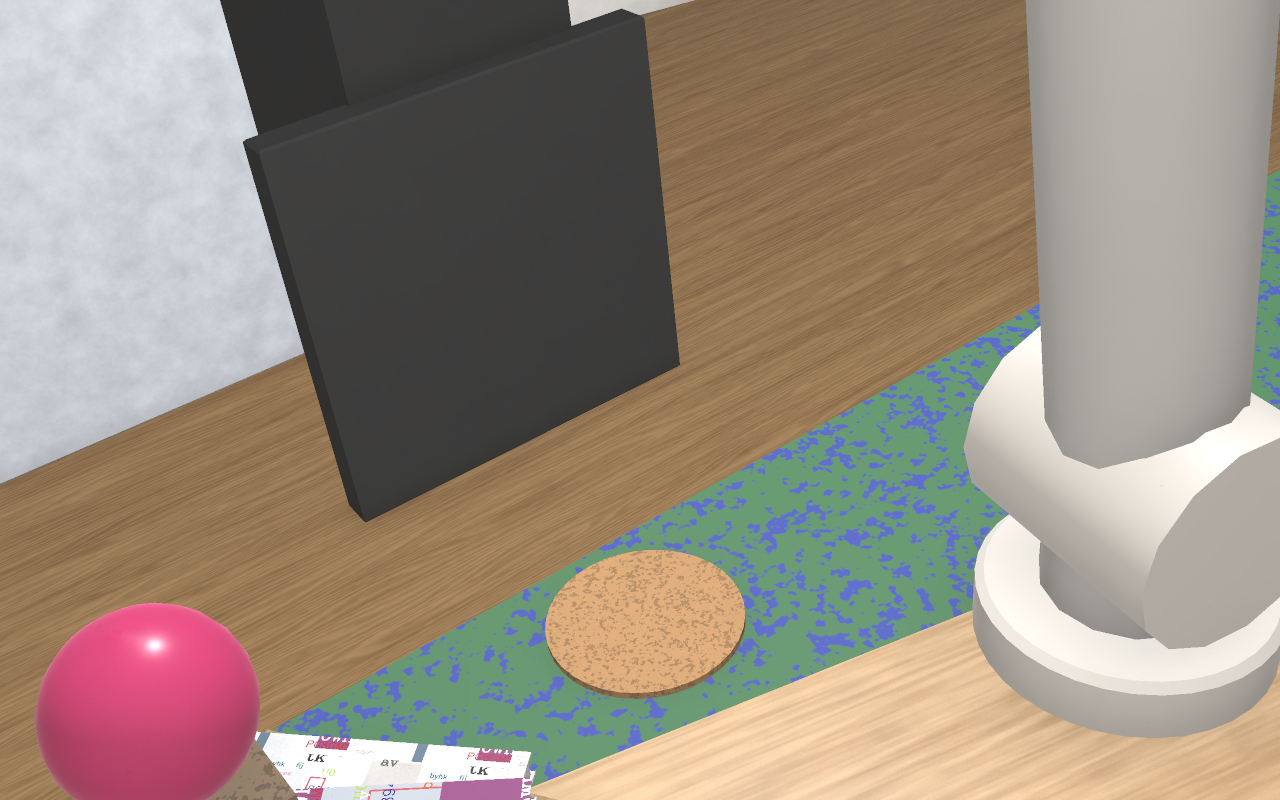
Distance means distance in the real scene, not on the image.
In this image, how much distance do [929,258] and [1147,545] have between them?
2168 mm

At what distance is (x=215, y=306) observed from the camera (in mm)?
2431

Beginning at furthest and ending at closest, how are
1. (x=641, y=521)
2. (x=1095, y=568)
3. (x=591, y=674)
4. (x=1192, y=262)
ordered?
1. (x=641, y=521)
2. (x=591, y=674)
3. (x=1095, y=568)
4. (x=1192, y=262)

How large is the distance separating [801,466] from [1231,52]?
385 mm

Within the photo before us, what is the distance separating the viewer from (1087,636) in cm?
59.9

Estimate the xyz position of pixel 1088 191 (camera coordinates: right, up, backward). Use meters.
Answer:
(0.156, 0.073, -0.472)

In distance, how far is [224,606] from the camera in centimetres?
202.1

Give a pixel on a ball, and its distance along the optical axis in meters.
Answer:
(148,707), 0.396 meters

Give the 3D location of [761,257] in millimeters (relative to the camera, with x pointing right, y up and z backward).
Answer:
(243, 285, -2706)

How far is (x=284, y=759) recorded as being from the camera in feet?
1.91

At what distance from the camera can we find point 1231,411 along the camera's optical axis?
0.53m

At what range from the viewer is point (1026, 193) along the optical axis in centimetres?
281.0

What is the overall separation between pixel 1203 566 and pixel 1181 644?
0.04 m

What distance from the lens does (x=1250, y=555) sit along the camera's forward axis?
0.55 metres

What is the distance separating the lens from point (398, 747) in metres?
0.58

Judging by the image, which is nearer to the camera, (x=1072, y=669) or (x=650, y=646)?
(x=1072, y=669)

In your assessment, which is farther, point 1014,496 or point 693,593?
point 693,593

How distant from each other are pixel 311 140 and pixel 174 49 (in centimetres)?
54.2
